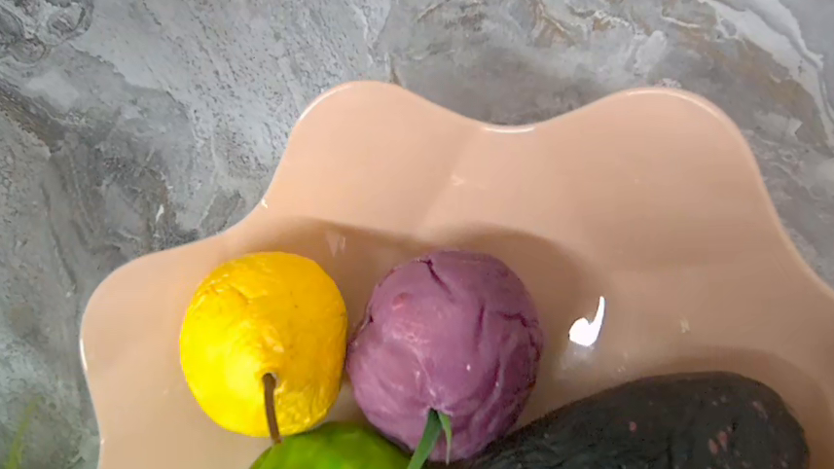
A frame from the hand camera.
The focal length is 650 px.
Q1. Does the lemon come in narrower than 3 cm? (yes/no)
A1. No

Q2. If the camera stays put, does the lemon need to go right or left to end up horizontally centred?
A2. Right

